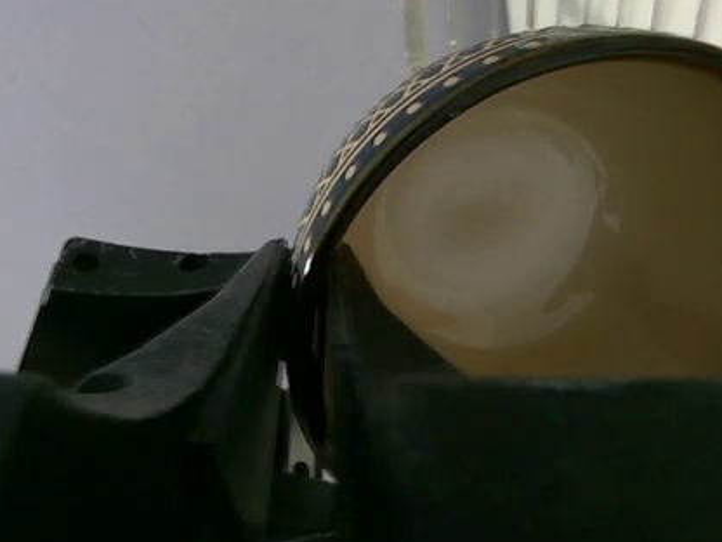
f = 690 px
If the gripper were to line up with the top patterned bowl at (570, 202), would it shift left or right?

right

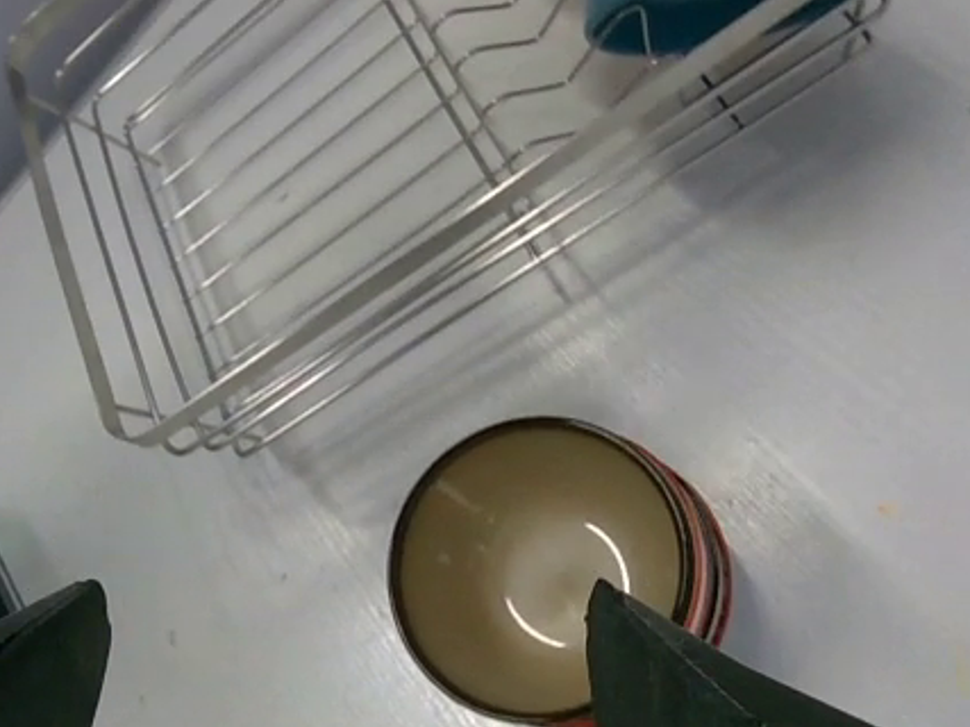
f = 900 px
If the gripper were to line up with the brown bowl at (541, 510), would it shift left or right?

right

